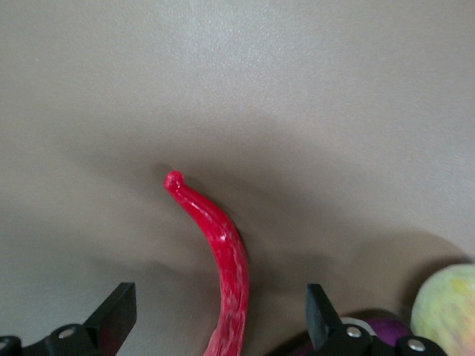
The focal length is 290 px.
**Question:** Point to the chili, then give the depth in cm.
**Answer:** (223, 259), 16.5cm

